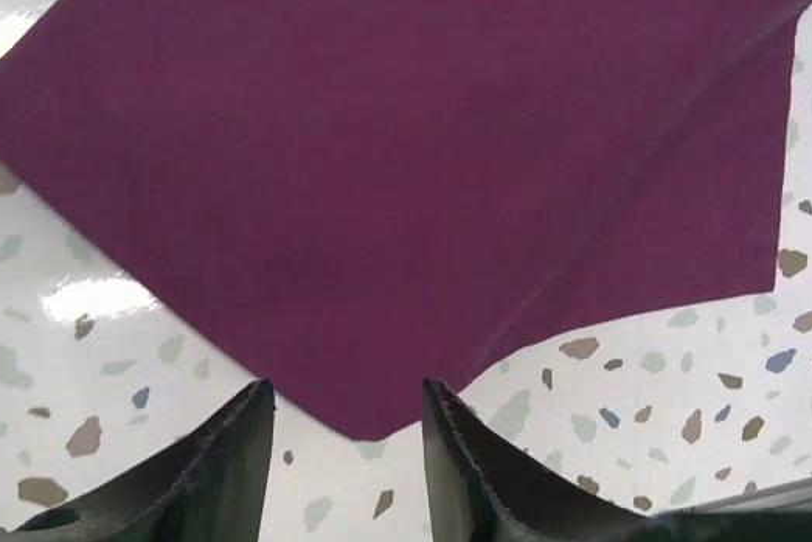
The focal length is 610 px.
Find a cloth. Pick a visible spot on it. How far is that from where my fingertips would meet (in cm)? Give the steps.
Where the fingertips would meet: at (349, 389), depth ≈ 14.8 cm
Cloth: at (398, 148), depth ≈ 25.2 cm
Ahead = object depth − fingertip depth = 25.2 − 14.8 = 10.4 cm
Right of the fingertips ≈ 1.5 cm
Down from the fingertips ≈ -8.3 cm
Distance = √(ahead² + right² + down²) = √(10.4² + 1.5² + (-8.3)²) = 13.4 cm
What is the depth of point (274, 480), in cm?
29.4
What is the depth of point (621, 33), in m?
0.255
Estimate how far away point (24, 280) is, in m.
0.244
